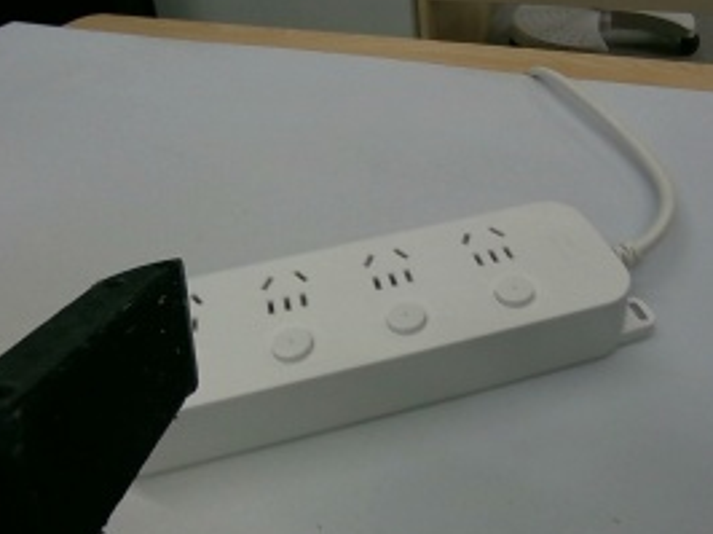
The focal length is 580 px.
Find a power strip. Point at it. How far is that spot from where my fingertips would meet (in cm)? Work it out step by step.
Where the fingertips would meet: at (457, 291), depth: about 11.2 cm
Power strip: at (352, 334), depth: about 20.9 cm
Ahead = object depth - fingertip depth = 20.9 - 11.2 = 9.7 cm
Right of the fingertips: about -3.0 cm
Down from the fingertips: about 2.2 cm
Distance = sqrt(ahead^2 + right^2 + down^2) = sqrt(9.7^2 + (-3.0)^2 + 2.2^2) = 10.4 cm
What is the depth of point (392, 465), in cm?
20.3
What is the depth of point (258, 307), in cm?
22.1
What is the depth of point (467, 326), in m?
0.209
